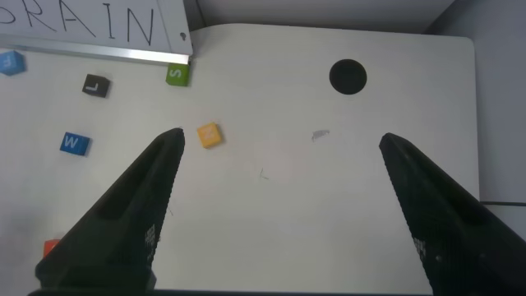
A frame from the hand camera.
width of the green block at column 177, row 73 in scene - 0.033 meters
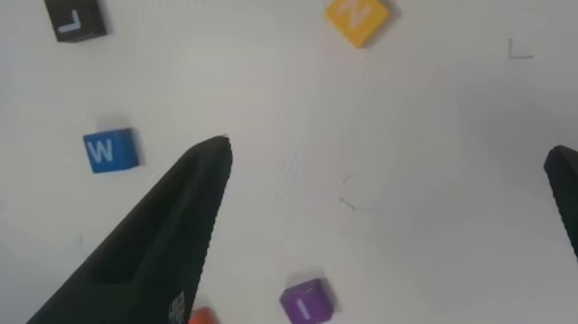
width of the light blue block at column 110, row 145 in scene - 0.034 meters
